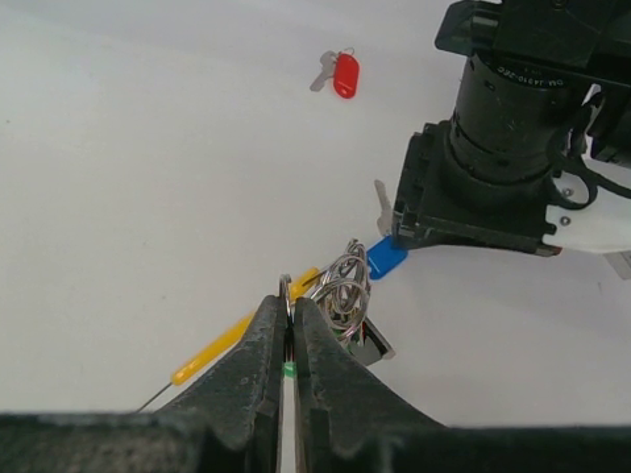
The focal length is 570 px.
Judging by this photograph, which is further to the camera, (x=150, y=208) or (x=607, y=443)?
(x=150, y=208)

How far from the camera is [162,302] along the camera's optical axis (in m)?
0.35

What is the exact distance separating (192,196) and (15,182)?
0.11m

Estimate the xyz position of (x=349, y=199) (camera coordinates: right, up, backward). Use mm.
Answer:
(26, 28, -442)

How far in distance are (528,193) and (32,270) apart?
11.20 inches

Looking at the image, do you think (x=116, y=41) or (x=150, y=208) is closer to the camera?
(x=150, y=208)

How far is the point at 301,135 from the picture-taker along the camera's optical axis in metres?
0.45

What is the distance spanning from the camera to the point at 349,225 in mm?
431

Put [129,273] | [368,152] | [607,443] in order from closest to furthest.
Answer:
[607,443]
[129,273]
[368,152]

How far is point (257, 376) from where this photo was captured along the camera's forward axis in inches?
3.58

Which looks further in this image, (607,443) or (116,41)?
(116,41)

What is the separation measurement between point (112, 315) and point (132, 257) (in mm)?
39

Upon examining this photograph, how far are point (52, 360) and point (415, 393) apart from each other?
0.772ft

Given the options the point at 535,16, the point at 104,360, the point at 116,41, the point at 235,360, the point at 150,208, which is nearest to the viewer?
the point at 235,360

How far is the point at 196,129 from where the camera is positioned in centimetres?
41.1

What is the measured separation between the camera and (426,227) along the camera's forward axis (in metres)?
0.34

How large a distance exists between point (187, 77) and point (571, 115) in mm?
280

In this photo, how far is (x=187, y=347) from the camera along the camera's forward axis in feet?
1.12

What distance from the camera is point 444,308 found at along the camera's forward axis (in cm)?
43.5

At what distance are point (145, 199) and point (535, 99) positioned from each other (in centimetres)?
24.4

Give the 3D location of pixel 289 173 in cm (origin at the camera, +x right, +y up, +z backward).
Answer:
(-2.0, 4.8, -42.9)

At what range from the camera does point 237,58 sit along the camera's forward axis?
45.7 centimetres

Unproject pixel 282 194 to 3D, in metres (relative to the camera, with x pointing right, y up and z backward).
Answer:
(-0.025, 0.031, -0.419)
